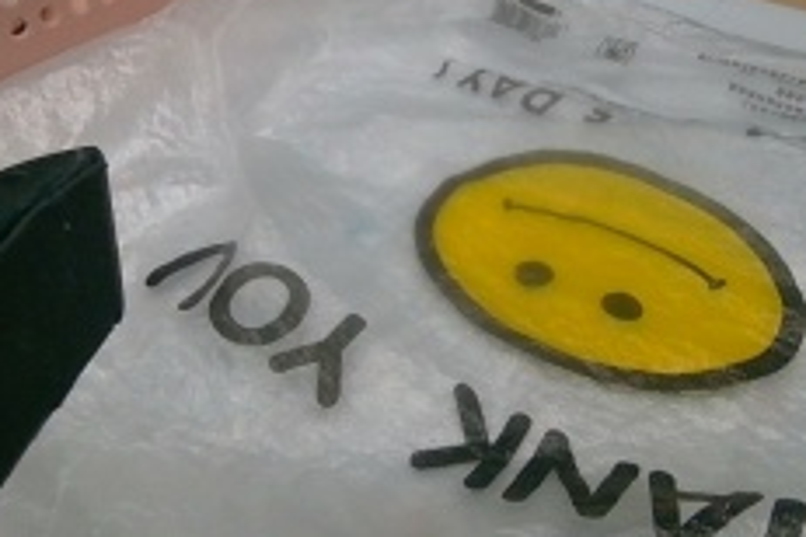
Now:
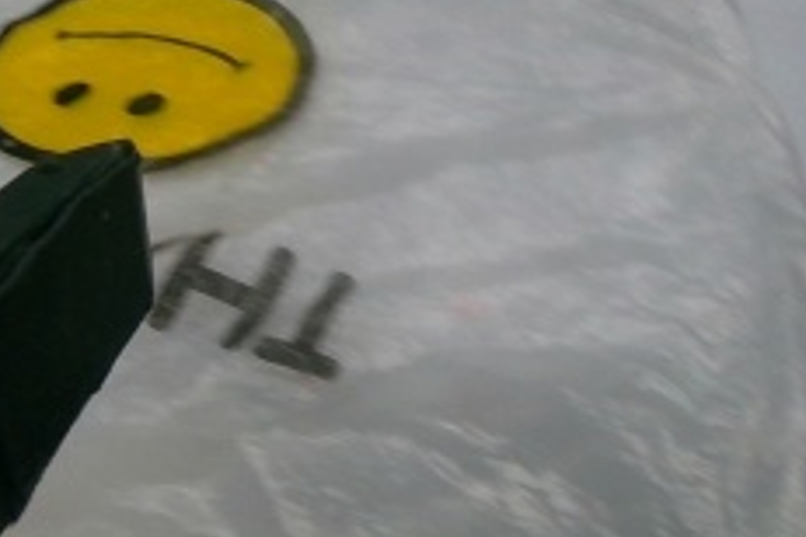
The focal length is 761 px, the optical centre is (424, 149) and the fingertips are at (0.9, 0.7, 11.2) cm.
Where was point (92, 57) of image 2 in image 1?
[546, 237]
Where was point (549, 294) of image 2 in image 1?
out of view
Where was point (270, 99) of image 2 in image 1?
[762, 331]
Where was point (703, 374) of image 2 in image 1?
out of view
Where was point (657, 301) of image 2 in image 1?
out of view
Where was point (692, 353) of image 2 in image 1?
out of view
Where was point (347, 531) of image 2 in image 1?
out of view
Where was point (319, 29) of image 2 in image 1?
[793, 258]
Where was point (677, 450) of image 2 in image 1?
out of view
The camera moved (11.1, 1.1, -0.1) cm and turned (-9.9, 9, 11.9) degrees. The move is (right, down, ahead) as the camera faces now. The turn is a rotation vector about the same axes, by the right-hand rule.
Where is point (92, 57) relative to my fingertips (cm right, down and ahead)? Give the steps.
In image 1: (546, 237)
Lens distortion: small
Corrected for the turn = (546, 237) rotated by (9.9, -9, -11.9) degrees = (427, 91)
Parallax in x = 427 - 92 = 335 px
Pixels from centre = 427 - 424 = 3 px
Depth = (focal length * move right - pixels from centre * move ahead) / parallax = (761 * 11.1 - 3 * (-0.1)) / 335 = (8447.1 - (-0.3)) / 335 = 8447.4 / 335 = 25.2 cm
Right of the camera = (x - centre x) * depth / focal length = (92 - 424) * 25.2 / 761 = -11.0 cm
Down from the camera = (y - centre y) * depth / focal length = (57 - 149) * 25.2 / 761 = -3.0 cm
From the fingertips = (right, down, depth) - fingertips = (-11.0, -3.0, 25.2) - (0.9, 0.7, 11.2) = (-11.9, -3.7, 14.0) cm
If I closed now, would that point be between the fingertips? no
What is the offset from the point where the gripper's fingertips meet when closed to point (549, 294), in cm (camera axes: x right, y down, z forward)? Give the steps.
In image 1: out of view, so can't triangulate
Depth: about 17.5 cm
Right of the camera = (x - centre x) * depth / focal length = (549 - 424) * 17.5 / 761 = 2.9 cm
Down from the camera = (y - centre y) * depth / focal length = (294 - 149) * 17.5 / 761 = 3.3 cm
From the fingertips = (right, down, depth) - fingertips = (2.9, 3.3, 17.5) - (0.9, 0.7, 11.2) = (2.0, 2.6, 6.3) cm
If I closed now, would that point be between the fingertips? no
